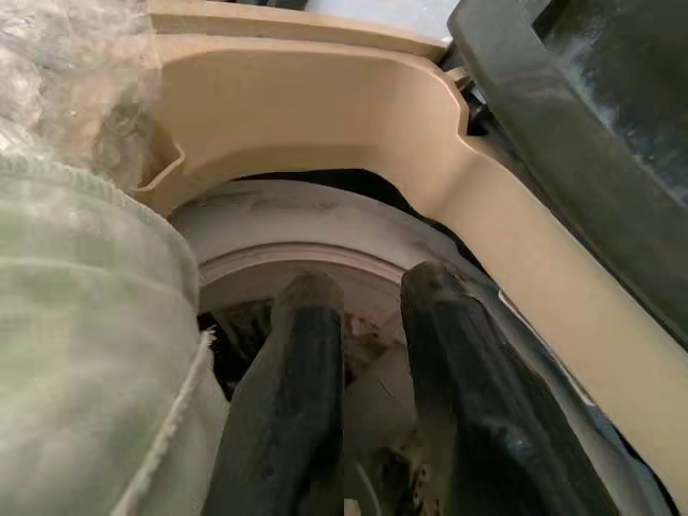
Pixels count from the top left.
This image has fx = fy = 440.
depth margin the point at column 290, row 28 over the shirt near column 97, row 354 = 0.159 metres
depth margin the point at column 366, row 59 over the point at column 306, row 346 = 0.214 metres
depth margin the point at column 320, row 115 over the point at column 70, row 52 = 0.154 metres
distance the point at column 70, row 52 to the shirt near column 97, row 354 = 0.103 metres
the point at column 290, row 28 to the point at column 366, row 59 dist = 0.058 metres
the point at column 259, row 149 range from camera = 0.272 metres
